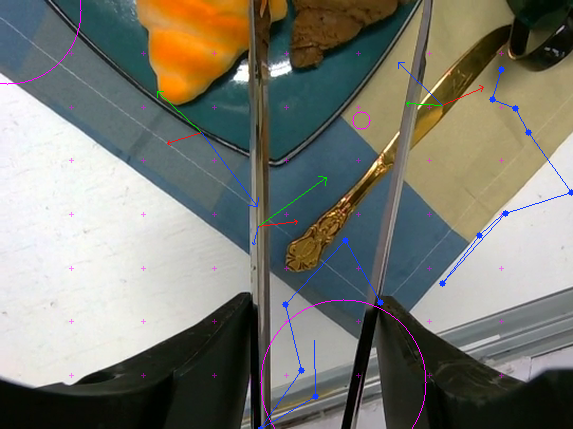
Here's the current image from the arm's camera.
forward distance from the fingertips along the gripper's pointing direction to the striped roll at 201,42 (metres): 0.142
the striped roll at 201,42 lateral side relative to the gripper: left
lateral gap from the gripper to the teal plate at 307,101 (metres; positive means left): +0.011
